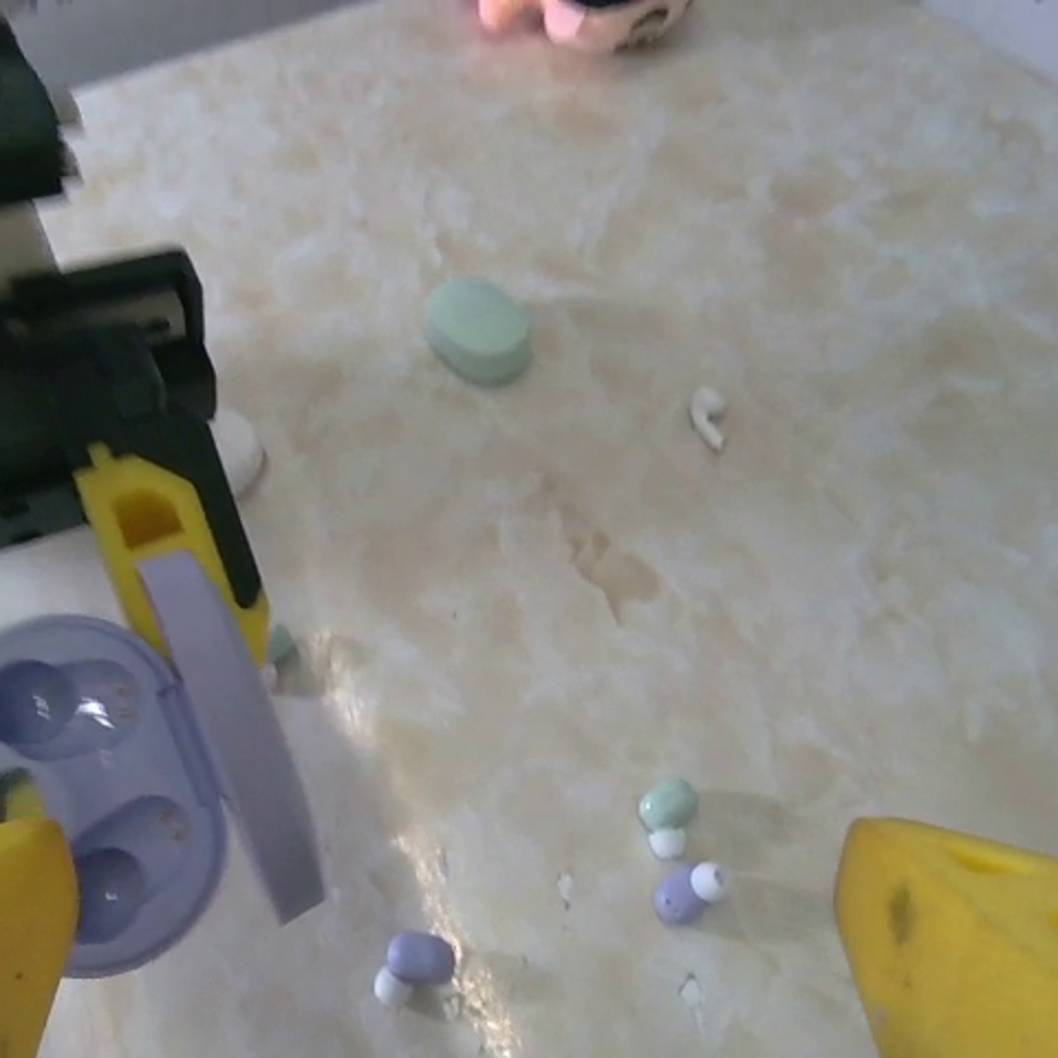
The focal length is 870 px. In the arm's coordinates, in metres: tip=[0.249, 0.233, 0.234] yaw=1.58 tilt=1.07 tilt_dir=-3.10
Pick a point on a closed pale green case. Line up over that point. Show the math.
Closed pale green case: pixel (477, 329)
Where the gripper would land: (501, 1049)
Error right in the picture ~ 0.002 m
Error up in the picture ~ 0.297 m
Picture right, in the arm's axes = (cos(yaw), sin(yaw)) = (cos(1.58), sin(1.58)) = (-0.009, 1.000)
Picture up, in the arm's axes = (-sin(yaw), cos(yaw)) = (-1.000, -0.009)
Move = error right * picture right + error up * picture up = 0.002 * (-0.009, 1.000) + 0.297 * (-1.000, -0.009) = (-0.297, -0.001) m
Goal = tip + move = (0.249, 0.233) + (-0.297, -0.001) = (-0.048, 0.232) m
Length of the move = sqrt((-0.297)**2 + (-0.001)**2) = 0.297 m
Lined up before the move (within 0.02 m)? 0.297 >= 0.02, so no
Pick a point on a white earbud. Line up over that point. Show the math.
White earbud: pixel (708, 417)
Where the gripper would land: (501, 1049)
Error right in the picture ~ 0.108 m
Error up in the picture ~ 0.254 m
Picture right, in the arm's axes = (cos(yaw), sin(yaw)) = (cos(1.58), sin(1.58)) = (-0.009, 1.000)
Picture up, in the arm's axes = (-sin(yaw), cos(yaw)) = (-1.000, -0.009)
Move = error right * picture right + error up * picture up = 0.108 * (-0.009, 1.000) + 0.254 * (-1.000, -0.009) = (-0.255, 0.106) m
Goal = tip + move = (0.249, 0.233) + (-0.255, 0.106) = (-0.006, 0.339) m
Length of the move = sqrt((-0.255)**2 + 0.106**2) = 0.276 m
Lined up before the move (within 0.02 m)? 0.276 >= 0.02, so no
